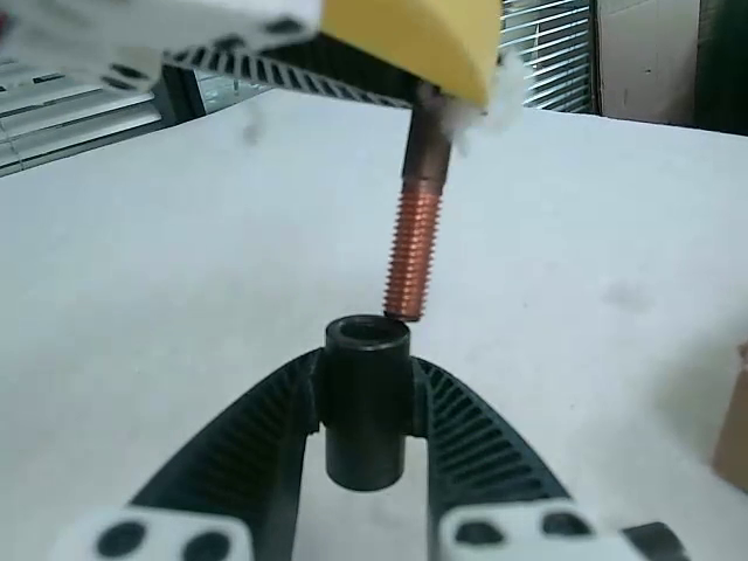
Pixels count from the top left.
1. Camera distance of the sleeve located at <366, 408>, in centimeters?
Roughly 11.4 centimeters.
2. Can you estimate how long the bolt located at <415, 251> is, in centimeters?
I'd put the bolt located at <415, 251> at 4.5 centimeters.
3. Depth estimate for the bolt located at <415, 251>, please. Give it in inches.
Approximately 4.6 inches.
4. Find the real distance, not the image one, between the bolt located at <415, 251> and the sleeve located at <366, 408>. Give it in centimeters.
About 3.6 centimeters, straight-line.
